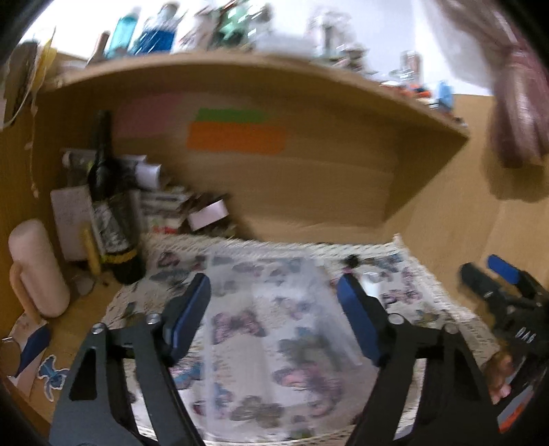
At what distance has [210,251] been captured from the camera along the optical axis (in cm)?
38.2

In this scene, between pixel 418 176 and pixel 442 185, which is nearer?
pixel 442 185

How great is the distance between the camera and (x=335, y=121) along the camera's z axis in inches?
16.56

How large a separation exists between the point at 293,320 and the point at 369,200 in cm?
38.0

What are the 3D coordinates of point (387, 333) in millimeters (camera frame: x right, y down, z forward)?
(45, 44, 65)

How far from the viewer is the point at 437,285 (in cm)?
32.8

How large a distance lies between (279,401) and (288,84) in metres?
0.412

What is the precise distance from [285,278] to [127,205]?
30.4cm

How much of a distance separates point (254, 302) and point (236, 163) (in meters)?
0.284

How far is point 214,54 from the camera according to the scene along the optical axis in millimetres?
166

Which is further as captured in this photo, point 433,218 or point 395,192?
point 395,192

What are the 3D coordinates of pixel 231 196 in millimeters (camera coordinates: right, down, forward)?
(-95, -55, 462)

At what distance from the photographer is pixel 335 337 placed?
264mm

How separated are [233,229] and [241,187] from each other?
0.094m

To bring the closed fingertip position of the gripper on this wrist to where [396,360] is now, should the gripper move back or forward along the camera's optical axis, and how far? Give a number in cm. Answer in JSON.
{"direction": "back", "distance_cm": 8.2}

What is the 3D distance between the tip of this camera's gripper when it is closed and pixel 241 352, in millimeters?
168

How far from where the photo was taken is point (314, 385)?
0.192 meters

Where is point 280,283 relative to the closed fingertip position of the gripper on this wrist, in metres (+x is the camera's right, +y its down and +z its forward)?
(0.012, 0.077, 0.234)

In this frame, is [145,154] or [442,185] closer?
[442,185]

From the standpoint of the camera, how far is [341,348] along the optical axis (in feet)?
0.805

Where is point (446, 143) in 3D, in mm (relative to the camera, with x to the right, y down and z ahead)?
(367, -164, 309)

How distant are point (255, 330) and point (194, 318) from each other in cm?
21.3

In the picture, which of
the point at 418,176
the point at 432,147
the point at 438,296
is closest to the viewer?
the point at 438,296

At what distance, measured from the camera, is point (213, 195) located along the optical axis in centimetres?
45.0

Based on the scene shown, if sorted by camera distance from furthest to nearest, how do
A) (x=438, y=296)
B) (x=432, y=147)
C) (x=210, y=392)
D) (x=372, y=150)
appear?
(x=372, y=150) → (x=432, y=147) → (x=438, y=296) → (x=210, y=392)

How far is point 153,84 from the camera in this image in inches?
9.83

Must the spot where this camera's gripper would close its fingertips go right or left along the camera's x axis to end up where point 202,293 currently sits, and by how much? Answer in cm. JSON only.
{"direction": "left", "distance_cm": 3.4}
